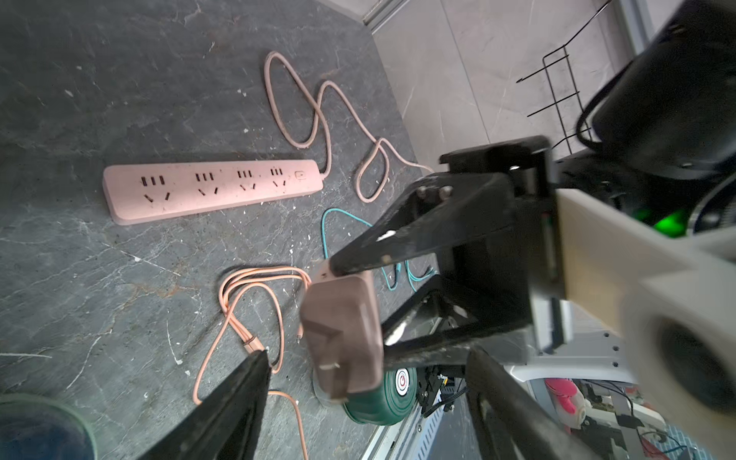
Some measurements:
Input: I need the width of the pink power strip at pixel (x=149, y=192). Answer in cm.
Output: 4.7 cm.
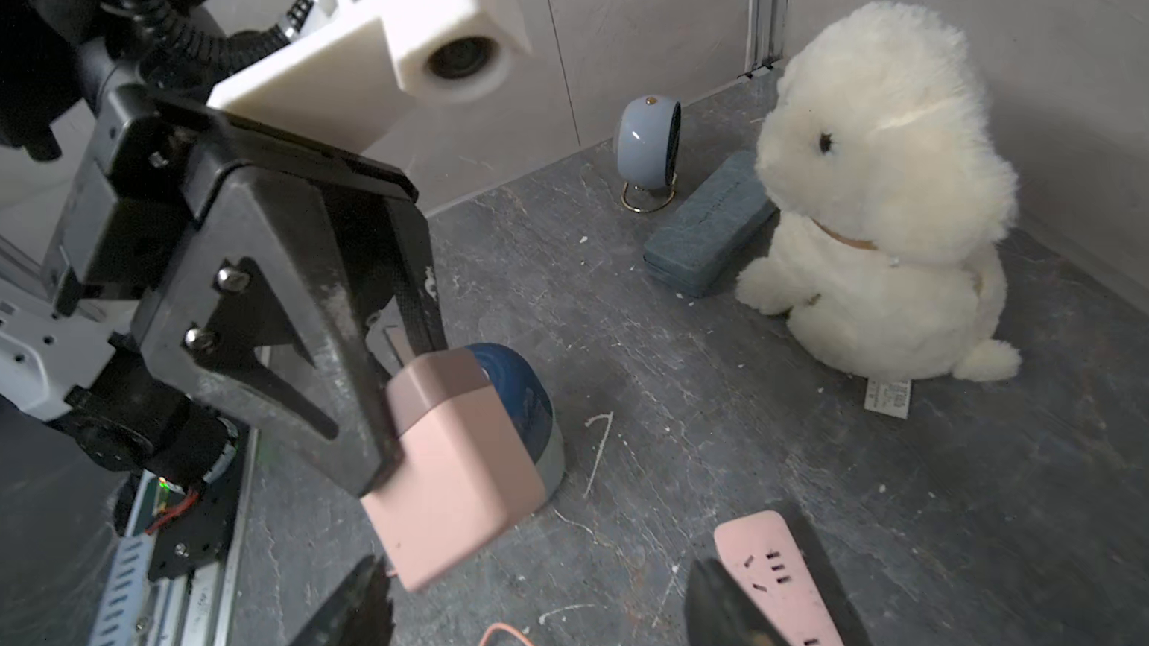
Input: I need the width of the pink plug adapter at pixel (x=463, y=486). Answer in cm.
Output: 4.1 cm.
